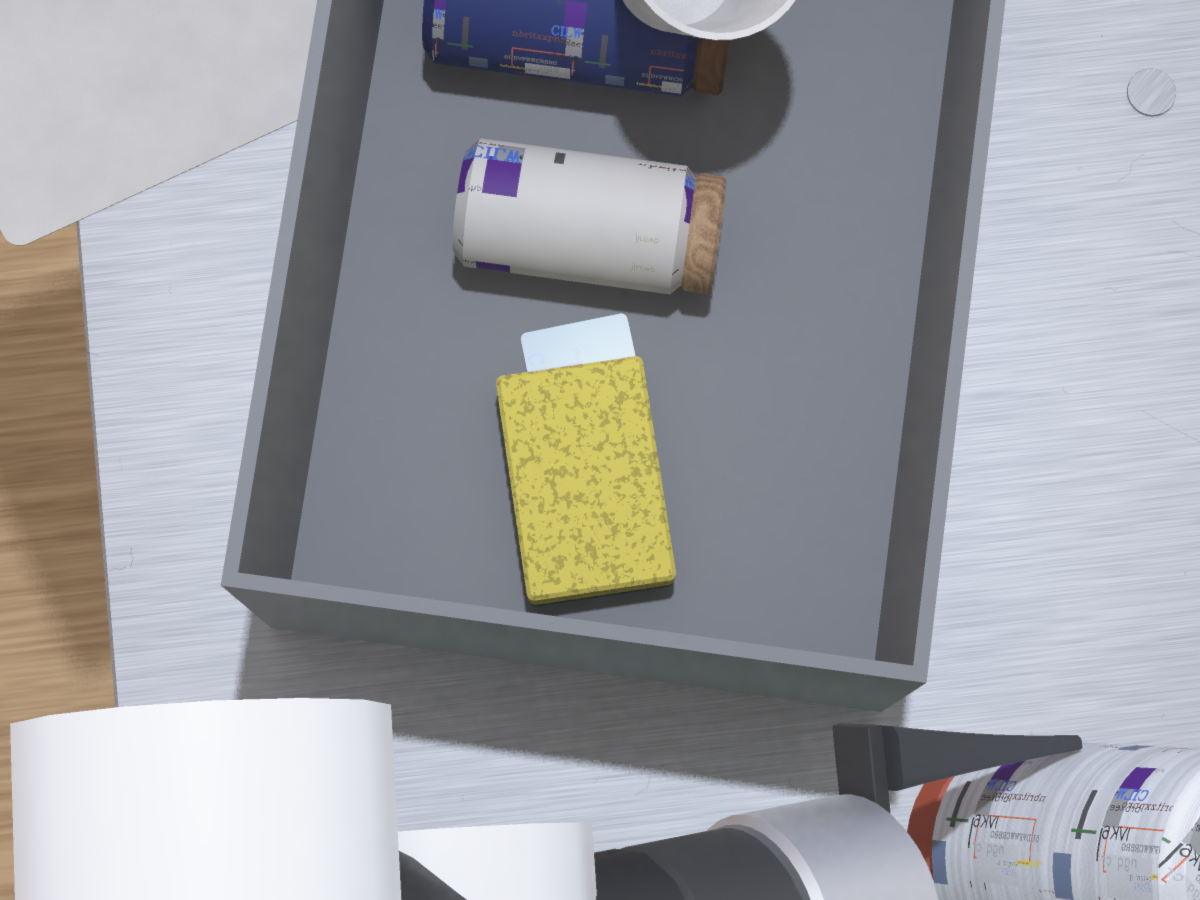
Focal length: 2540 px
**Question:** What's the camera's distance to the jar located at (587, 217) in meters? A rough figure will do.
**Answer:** Approx. 1.2 meters

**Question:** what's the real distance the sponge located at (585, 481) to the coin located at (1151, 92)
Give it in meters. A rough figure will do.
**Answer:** Approx. 0.4 meters

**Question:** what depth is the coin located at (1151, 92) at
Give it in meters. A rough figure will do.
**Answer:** Approx. 1.3 meters

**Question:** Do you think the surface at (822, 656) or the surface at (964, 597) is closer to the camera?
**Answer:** The surface at (822, 656)

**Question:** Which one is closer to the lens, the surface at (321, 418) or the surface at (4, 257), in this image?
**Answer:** The surface at (321, 418)

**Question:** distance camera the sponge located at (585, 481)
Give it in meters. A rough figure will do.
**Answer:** Approx. 1.2 meters

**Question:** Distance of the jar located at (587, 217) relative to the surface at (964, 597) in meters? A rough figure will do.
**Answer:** Approx. 0.3 meters

